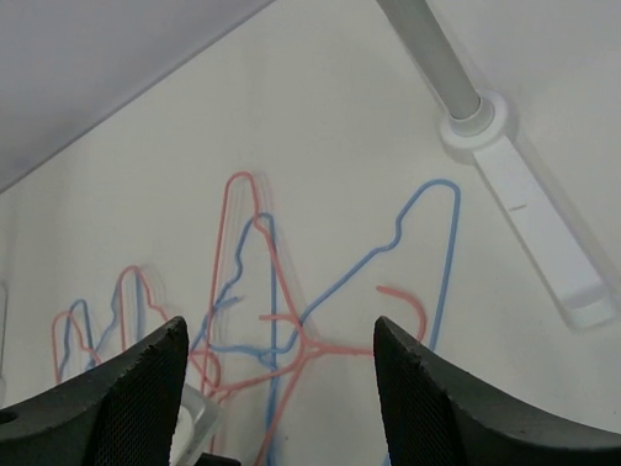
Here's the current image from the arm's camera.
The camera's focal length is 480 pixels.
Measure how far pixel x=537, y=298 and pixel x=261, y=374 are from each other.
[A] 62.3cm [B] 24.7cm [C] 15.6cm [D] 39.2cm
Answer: [B] 24.7cm
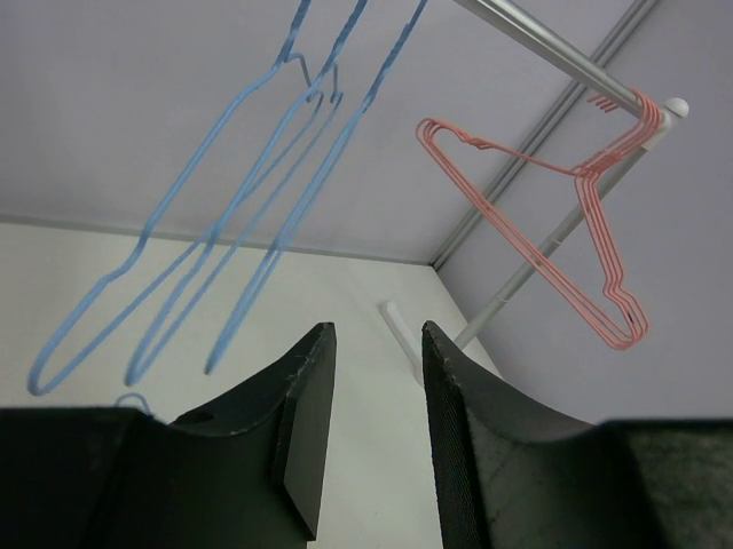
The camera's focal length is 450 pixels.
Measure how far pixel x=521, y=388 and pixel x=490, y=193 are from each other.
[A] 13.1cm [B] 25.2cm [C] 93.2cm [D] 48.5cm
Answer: [D] 48.5cm
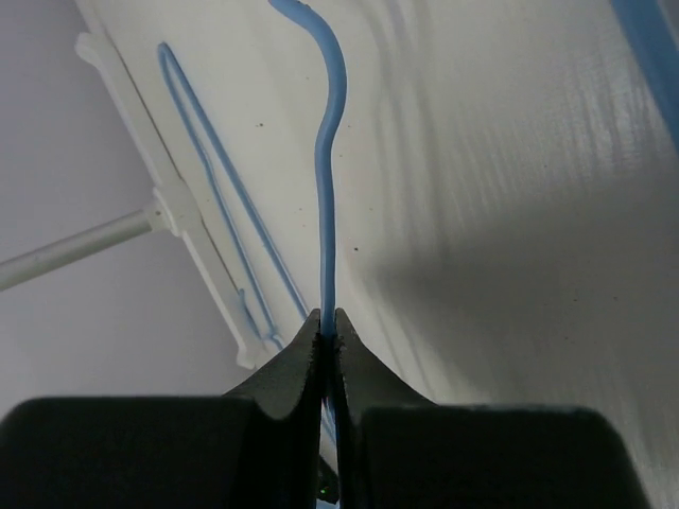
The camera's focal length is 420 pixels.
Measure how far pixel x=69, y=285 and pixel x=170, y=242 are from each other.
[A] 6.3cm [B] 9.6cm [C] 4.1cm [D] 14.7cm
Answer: [D] 14.7cm
